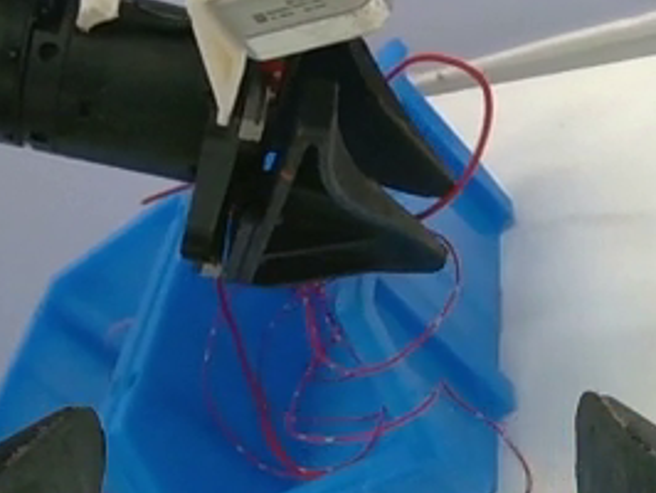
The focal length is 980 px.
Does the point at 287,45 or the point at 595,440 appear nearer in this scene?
the point at 595,440

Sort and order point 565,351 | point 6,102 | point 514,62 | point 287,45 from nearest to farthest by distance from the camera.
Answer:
point 287,45, point 6,102, point 565,351, point 514,62

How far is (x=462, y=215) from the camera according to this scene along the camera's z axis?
0.51 m

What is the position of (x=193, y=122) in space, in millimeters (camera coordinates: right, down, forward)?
(-41, -38, 307)

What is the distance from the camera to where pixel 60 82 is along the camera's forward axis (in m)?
0.30

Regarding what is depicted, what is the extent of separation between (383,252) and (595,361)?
0.12m

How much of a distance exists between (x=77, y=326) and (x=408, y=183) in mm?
310

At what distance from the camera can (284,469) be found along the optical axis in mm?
495

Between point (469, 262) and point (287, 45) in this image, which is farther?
point (469, 262)

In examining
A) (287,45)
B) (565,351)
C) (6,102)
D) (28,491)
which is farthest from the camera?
(565,351)

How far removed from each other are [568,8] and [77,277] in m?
0.36

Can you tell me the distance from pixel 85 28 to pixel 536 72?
0.44 metres

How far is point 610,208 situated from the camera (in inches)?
19.26

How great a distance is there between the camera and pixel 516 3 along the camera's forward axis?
0.66m

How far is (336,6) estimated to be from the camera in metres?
0.25

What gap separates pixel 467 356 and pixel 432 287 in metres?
0.04

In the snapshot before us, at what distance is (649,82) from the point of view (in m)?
0.54

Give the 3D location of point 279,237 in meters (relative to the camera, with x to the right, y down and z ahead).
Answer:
(-0.017, -0.003, 0.345)

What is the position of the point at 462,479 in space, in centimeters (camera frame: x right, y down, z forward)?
(5.4, 9.4, 38.6)

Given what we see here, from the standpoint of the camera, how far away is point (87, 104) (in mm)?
307

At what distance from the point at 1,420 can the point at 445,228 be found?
11.19 inches

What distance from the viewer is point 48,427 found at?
130mm

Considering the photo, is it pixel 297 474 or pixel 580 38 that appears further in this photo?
pixel 580 38
